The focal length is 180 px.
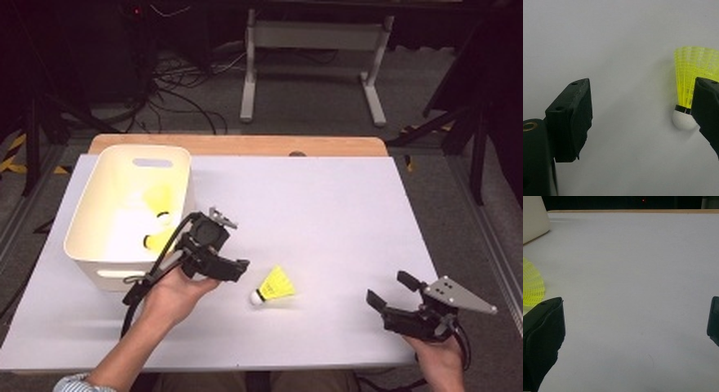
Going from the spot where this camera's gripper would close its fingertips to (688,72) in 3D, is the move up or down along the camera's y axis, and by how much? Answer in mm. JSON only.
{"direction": "up", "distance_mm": 20}

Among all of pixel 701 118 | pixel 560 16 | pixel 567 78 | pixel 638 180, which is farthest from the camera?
pixel 560 16

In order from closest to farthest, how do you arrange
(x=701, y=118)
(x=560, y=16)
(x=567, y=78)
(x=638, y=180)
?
1. (x=701, y=118)
2. (x=638, y=180)
3. (x=567, y=78)
4. (x=560, y=16)

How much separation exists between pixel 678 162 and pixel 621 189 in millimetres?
67

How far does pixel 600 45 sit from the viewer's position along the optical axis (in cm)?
22.0

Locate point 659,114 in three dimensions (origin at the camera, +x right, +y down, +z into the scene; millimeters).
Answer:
(44, 19, 201)

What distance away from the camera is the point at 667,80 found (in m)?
0.21

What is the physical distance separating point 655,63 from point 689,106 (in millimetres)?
70

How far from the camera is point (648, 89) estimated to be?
20.8 cm

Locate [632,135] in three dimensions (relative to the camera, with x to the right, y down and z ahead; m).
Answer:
(0.012, 0.041, 0.194)

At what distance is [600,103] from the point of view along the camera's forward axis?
20.1 cm

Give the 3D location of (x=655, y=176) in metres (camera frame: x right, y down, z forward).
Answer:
(0.037, 0.082, 0.184)

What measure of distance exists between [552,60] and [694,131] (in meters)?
0.18

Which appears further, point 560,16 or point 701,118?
point 560,16

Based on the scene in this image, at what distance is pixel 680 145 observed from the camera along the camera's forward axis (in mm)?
193

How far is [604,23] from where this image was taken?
0.750 feet

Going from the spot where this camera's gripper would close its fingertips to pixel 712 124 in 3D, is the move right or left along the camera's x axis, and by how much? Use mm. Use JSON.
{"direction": "right", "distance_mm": 35}

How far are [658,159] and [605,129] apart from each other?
0.213 feet

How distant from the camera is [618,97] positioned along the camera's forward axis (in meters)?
0.20

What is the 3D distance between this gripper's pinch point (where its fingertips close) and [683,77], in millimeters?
86

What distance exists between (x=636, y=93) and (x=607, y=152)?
7.2 centimetres

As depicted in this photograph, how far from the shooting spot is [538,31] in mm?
222

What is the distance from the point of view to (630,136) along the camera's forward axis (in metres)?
0.19

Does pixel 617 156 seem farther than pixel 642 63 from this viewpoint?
No

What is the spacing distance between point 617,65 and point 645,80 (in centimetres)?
3.7

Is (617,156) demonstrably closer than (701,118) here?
No

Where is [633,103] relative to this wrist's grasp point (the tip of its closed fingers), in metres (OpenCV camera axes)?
(0.004, 0.011, 0.095)
